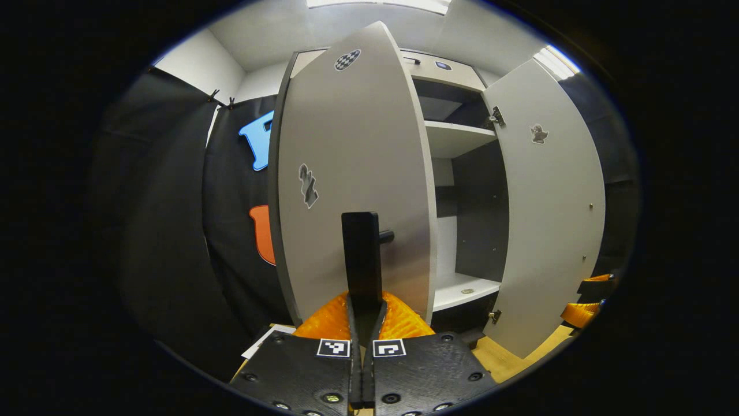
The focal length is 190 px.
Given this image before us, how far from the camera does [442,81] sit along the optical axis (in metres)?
0.266

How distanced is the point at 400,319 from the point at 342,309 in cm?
4.2

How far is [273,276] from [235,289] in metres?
0.239

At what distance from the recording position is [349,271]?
0.122 m

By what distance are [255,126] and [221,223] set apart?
51.0cm

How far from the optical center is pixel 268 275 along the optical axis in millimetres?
625

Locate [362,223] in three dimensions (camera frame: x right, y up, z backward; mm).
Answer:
(-4, -9, -119)

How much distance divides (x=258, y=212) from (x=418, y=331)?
2.367ft

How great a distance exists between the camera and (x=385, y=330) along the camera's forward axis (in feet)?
0.281

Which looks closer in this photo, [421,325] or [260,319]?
[421,325]

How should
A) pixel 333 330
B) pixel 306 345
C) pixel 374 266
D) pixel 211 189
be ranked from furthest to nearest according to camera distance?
pixel 211 189, pixel 374 266, pixel 333 330, pixel 306 345

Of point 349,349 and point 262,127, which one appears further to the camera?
point 262,127

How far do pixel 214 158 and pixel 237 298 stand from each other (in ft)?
2.437

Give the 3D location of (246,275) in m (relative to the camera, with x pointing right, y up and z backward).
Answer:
(-0.514, -0.314, -0.612)

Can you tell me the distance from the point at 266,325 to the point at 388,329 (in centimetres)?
89.1

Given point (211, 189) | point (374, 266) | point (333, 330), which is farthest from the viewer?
point (211, 189)

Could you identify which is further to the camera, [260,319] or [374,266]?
[260,319]

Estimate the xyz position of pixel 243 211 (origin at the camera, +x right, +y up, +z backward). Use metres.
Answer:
(-0.506, -0.006, -0.629)

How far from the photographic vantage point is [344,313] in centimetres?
10.6

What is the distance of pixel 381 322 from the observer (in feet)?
0.306

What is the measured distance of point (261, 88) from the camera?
2.185 feet

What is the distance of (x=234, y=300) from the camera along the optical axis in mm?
588

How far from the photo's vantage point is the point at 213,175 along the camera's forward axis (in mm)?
601
